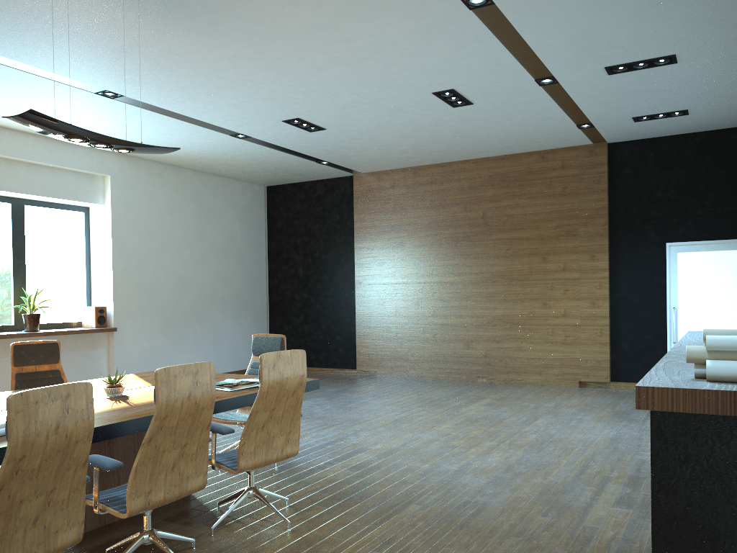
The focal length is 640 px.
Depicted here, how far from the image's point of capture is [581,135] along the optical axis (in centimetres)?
916

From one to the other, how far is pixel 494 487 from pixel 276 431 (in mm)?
1787

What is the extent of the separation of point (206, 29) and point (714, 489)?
17.1 ft

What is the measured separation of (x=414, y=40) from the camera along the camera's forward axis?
18.5 ft

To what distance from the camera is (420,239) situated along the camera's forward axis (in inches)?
437

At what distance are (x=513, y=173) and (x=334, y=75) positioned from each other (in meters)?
4.64

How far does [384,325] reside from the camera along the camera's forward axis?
37.6ft

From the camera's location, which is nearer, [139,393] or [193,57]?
[139,393]

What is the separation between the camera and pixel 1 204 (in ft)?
28.6

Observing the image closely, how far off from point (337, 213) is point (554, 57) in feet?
21.0

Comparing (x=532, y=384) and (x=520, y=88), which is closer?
(x=520, y=88)

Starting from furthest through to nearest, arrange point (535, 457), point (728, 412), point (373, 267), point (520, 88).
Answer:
1. point (373, 267)
2. point (520, 88)
3. point (535, 457)
4. point (728, 412)

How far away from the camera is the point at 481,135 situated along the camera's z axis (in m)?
9.02

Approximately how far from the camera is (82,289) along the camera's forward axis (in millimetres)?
9790

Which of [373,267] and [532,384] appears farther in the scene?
[373,267]

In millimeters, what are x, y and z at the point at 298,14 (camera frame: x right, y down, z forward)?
(-559, -2326, 5082)

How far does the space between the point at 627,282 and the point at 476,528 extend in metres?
6.66

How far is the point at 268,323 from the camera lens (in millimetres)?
12860

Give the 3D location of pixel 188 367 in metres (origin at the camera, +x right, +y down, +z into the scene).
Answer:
(-0.93, 0.32, 3.27)

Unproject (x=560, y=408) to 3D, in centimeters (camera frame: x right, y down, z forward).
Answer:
(242, 130, 805)

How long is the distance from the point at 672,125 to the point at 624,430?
4503 mm

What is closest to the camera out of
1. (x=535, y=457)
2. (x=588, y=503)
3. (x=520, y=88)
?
(x=588, y=503)

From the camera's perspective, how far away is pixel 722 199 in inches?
351
